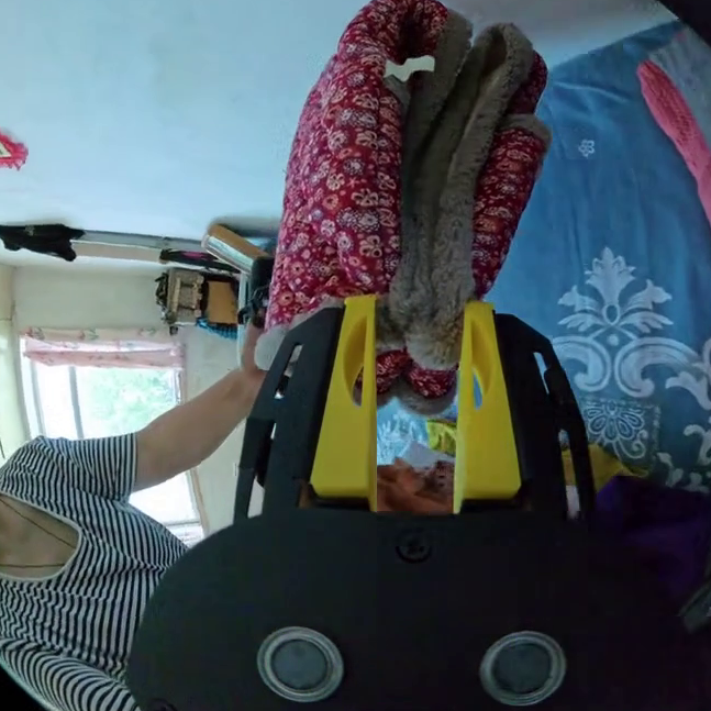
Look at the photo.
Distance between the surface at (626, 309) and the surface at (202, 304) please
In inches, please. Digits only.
121.8

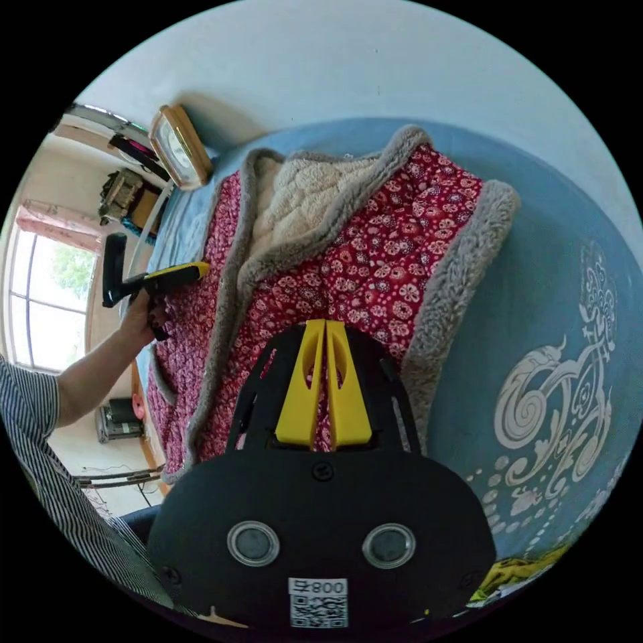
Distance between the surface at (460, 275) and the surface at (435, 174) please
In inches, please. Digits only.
4.1

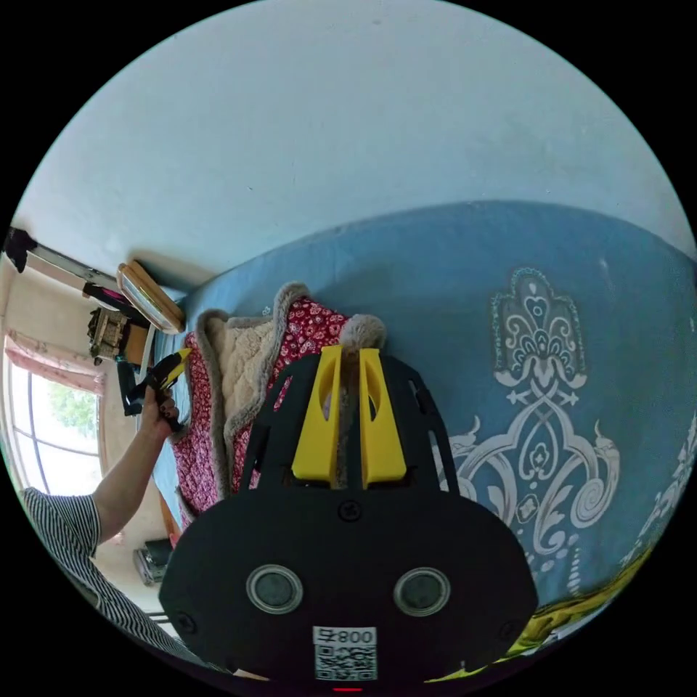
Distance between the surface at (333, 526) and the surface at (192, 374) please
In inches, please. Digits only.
19.5

